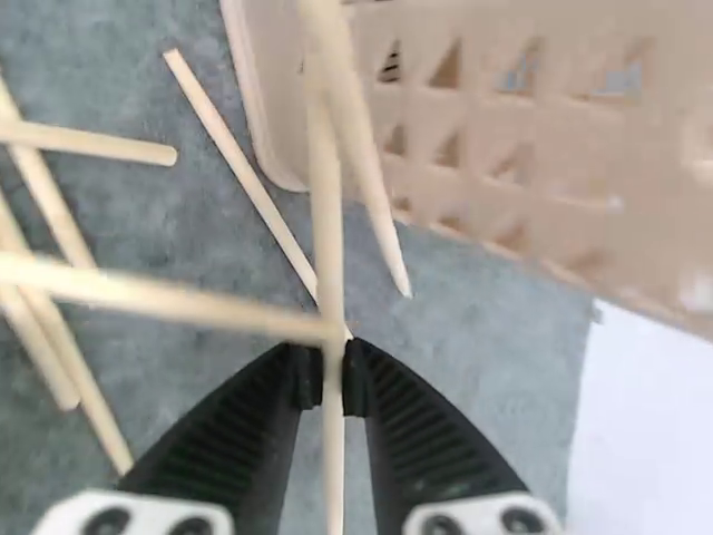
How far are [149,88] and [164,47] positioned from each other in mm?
12

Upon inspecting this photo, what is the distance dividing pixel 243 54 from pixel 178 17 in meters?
0.020

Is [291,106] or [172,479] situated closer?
[172,479]

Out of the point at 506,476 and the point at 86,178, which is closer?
the point at 506,476

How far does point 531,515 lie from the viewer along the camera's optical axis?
0.074 metres

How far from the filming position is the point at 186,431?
92mm

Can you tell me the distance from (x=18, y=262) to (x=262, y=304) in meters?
0.082

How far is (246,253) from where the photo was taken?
18.3 centimetres

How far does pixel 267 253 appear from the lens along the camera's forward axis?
0.189m

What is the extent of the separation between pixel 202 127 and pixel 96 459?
4.46 inches

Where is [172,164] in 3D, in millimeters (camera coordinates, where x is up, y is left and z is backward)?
(30, 55, -156)

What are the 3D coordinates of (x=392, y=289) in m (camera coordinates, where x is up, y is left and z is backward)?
(-0.013, -0.020, -0.239)

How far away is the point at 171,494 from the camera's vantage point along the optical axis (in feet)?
0.262

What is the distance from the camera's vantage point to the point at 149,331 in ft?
0.546

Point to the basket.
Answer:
(535, 145)

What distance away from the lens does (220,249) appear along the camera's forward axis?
17.5cm

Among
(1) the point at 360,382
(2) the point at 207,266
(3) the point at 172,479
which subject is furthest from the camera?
(2) the point at 207,266

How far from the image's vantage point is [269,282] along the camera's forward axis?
19.3cm
